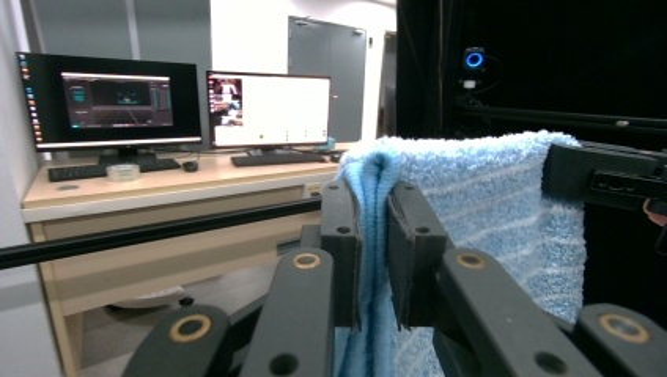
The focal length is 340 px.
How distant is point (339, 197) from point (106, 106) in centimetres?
158.9

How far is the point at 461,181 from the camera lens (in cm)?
14.5

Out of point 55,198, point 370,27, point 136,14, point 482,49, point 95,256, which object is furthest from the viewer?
point 370,27

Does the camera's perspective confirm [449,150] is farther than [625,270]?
No

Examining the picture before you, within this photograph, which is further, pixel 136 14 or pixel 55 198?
pixel 136 14

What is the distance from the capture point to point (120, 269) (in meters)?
1.198

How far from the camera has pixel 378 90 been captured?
16.555 ft

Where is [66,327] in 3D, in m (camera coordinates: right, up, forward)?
(-0.906, -0.471, 1.148)

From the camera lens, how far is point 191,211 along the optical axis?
1236 mm

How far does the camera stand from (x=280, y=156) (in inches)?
64.34

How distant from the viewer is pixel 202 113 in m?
1.577

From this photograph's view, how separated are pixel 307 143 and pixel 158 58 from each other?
809mm

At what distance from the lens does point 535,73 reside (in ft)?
3.837

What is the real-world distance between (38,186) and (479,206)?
1405 millimetres

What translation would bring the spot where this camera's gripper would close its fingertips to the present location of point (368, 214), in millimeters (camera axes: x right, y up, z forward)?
(1, 0, -11)

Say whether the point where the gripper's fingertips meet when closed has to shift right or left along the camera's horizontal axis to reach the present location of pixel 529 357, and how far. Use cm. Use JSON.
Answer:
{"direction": "right", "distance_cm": 1.8}

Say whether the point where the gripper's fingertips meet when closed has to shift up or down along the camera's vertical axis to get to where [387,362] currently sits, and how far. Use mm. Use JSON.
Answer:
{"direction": "down", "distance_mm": 40}

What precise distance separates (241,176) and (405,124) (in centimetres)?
68.3

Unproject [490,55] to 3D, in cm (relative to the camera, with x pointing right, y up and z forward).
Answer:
(59.4, 50.8, 129.3)

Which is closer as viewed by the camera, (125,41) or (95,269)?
(95,269)

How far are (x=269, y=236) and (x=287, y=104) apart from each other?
65.7 centimetres

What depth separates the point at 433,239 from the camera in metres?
0.075

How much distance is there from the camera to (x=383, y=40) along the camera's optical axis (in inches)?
193.72

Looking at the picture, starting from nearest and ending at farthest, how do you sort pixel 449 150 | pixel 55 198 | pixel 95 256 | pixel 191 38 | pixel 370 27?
pixel 449 150 < pixel 55 198 < pixel 95 256 < pixel 191 38 < pixel 370 27

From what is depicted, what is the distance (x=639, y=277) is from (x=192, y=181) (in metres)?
1.487

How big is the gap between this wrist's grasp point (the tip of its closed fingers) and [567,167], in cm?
11.3

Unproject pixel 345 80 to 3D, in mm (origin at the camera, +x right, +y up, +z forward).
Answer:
(155, 1496, 4725)
